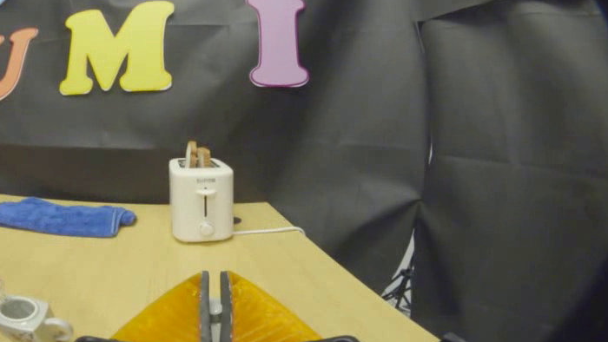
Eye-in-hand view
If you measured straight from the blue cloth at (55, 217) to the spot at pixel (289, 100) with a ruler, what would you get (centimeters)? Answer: 66 centimeters.
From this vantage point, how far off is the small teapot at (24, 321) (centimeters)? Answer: 12 centimeters.
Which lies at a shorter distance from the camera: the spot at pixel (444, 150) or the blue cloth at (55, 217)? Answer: The blue cloth at (55, 217).
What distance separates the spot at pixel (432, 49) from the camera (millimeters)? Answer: 634 millimeters.
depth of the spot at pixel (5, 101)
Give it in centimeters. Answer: 46 centimeters.
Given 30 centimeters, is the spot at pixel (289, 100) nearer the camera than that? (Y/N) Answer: N.
